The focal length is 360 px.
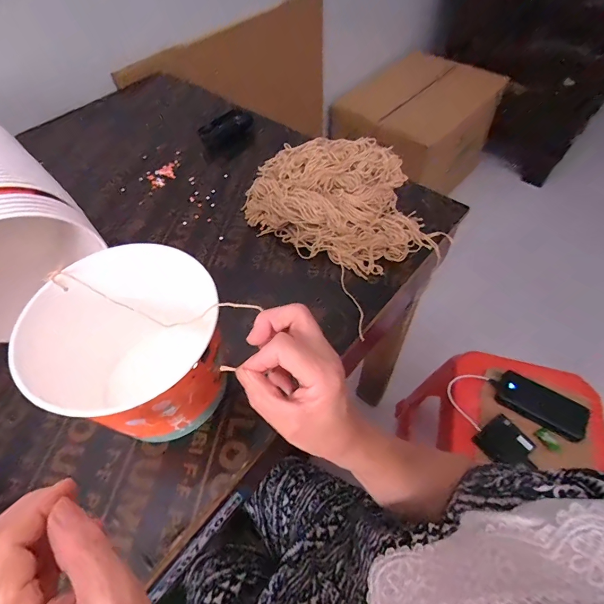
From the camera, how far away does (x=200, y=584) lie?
554 mm

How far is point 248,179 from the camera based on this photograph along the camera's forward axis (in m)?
0.628

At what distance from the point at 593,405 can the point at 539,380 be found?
9.7 cm

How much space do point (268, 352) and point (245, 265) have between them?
26.8cm

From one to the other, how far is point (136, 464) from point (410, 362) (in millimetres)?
1285

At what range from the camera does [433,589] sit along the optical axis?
245 mm

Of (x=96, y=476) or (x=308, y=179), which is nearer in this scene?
(x=96, y=476)

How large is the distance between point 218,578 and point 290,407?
45.4 centimetres

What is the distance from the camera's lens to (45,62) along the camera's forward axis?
793 mm

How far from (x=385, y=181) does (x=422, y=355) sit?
3.442 feet

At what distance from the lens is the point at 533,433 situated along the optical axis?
688mm

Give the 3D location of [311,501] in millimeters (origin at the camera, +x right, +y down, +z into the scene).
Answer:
(16, 321, 582)

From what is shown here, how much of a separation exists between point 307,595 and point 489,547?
0.720 ft

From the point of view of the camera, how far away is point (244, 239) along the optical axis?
54.6 centimetres

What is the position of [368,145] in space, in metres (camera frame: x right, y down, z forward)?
(0.097, -0.228, 0.528)

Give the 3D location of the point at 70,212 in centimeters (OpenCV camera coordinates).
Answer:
(-25.8, -10.0, 40.3)

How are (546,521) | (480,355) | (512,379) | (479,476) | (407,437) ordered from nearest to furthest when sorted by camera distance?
(546,521), (479,476), (512,379), (480,355), (407,437)

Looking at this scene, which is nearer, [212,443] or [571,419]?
[212,443]

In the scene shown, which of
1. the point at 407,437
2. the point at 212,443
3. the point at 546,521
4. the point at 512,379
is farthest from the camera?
the point at 407,437

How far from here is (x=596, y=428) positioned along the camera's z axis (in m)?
0.674

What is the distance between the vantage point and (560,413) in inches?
27.38

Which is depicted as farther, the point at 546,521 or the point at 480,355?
the point at 480,355

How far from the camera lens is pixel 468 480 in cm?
34.1
